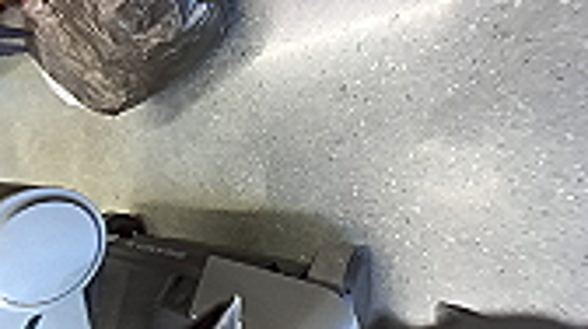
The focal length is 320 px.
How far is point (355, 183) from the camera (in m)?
0.525
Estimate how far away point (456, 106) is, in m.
0.441
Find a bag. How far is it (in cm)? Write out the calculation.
Pixel: (127, 50)
Opposite edges: (36, 57), (197, 57)
Apparent size = 197 − 36 = 161 px
True size ≈ 27.9 cm
Depth = focal length × true size / apparent size = 320 × 27.9 / 161 = 55.5 cm
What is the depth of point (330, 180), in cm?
54.5
